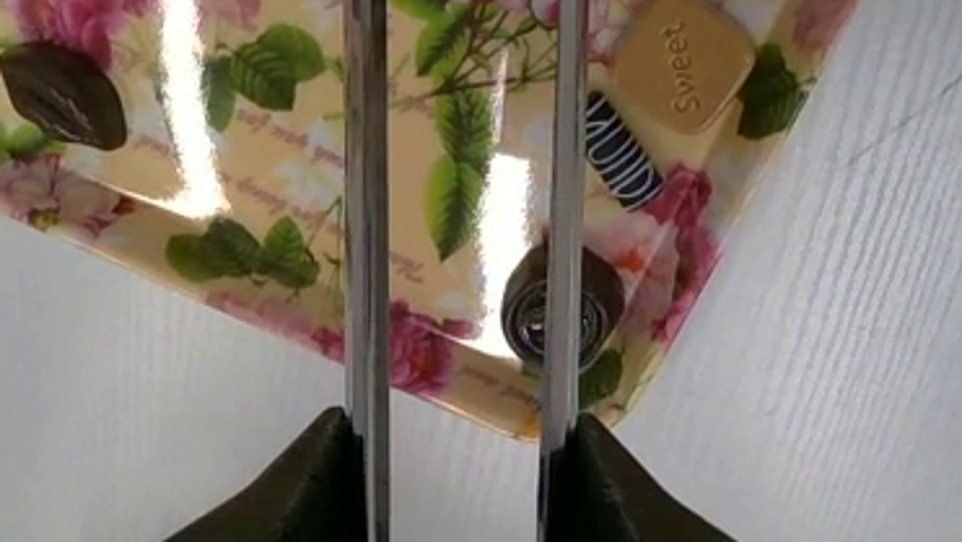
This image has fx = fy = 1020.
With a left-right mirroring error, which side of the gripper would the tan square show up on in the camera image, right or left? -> Left
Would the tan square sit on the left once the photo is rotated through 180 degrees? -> Yes
